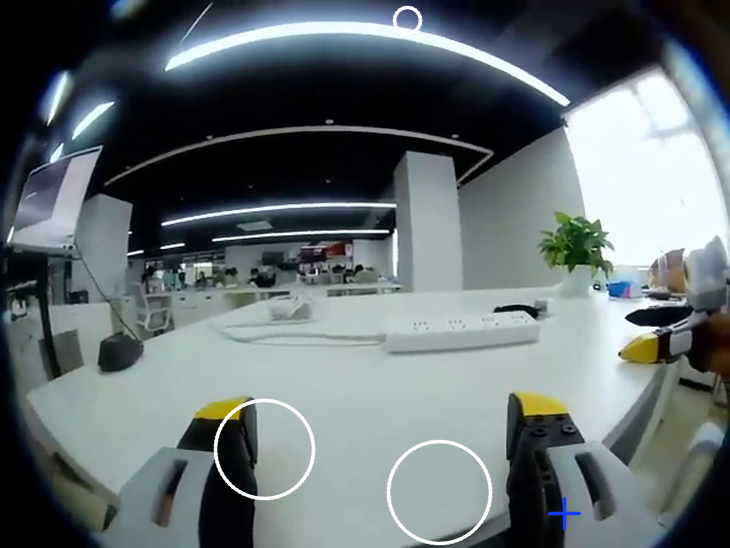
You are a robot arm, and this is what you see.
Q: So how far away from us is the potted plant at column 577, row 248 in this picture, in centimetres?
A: 70.7
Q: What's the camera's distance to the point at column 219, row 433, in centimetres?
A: 6.1
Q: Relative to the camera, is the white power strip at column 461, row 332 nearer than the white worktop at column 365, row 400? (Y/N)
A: N
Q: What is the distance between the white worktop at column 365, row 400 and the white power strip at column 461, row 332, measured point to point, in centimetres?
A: 14.9
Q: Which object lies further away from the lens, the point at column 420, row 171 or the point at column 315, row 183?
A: point at column 315, row 183
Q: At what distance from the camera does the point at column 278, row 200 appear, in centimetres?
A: 410.9
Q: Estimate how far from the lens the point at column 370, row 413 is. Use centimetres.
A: 14.6
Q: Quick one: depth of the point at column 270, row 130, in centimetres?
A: 226.3
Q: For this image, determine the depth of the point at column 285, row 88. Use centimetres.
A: 165.9
